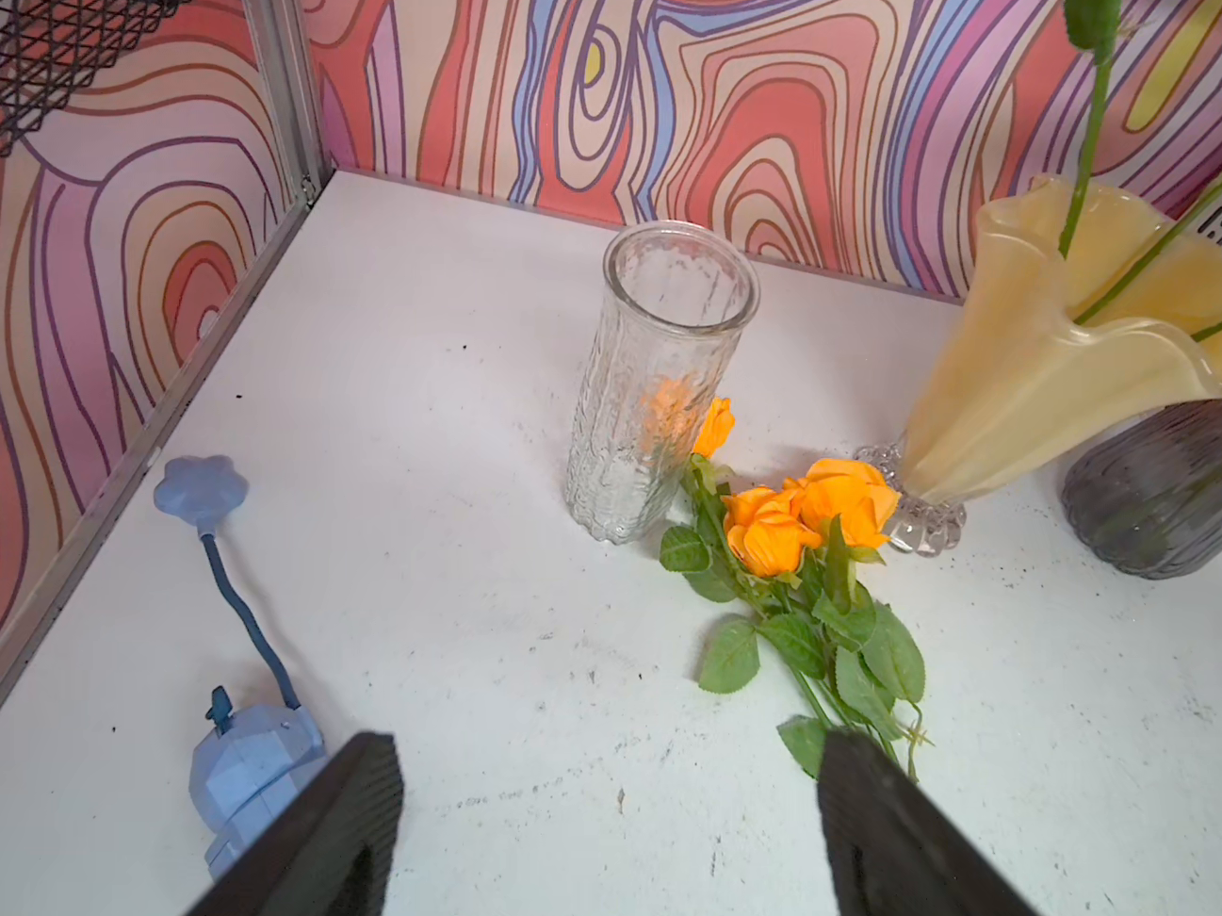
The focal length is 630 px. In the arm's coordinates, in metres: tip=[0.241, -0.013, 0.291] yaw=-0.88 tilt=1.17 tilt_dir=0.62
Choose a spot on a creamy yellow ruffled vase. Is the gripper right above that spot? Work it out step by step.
Creamy yellow ruffled vase: pixel (1068, 366)
Where the gripper would land: (509, 914)
Offset right in the image ≈ 0.241 m
Offset up in the image ≈ 0.189 m
Image right, in the arm's axes = (cos(yaw), sin(yaw)) = (cos(-0.88), sin(-0.88)) = (0.637, -0.771)
Image up, in the arm's axes = (-sin(yaw), cos(yaw)) = (0.771, 0.637)
Move = offset right × image right + offset up × image up = 0.241 × (0.637, -0.771) + 0.189 × (0.771, 0.637) = (0.299, -0.065) m
Target = tip + move = (0.241, -0.013) + (0.299, -0.065) = (0.540, -0.078) m
Distance to move = √(0.299² + (-0.065)²) = 0.306 m
Lined up (within 0.02 m)? 0.306 ≥ 0.02, so no
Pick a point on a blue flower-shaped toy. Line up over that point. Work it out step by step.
Blue flower-shaped toy: pixel (255, 757)
Where the gripper would land: (509, 914)
Offset right in the image ≈ -0.120 m
Offset up in the image ≈ 0.049 m
Image right, in the arm's axes = (cos(yaw), sin(yaw)) = (cos(-0.88), sin(-0.88)) = (0.637, -0.771)
Image up, in the arm's axes = (-sin(yaw), cos(yaw)) = (0.771, 0.637)
Move = offset right × image right + offset up × image up = -0.120 × (0.637, -0.771) + 0.049 × (0.771, 0.637) = (-0.039, 0.124) m
Target = tip + move = (0.241, -0.013) + (-0.039, 0.124) = (0.202, 0.111) m
Distance to move = √((-0.039)² + 0.124²) = 0.130 m
Lined up already (within 0.02 m)? 0.130 ≥ 0.02, so no
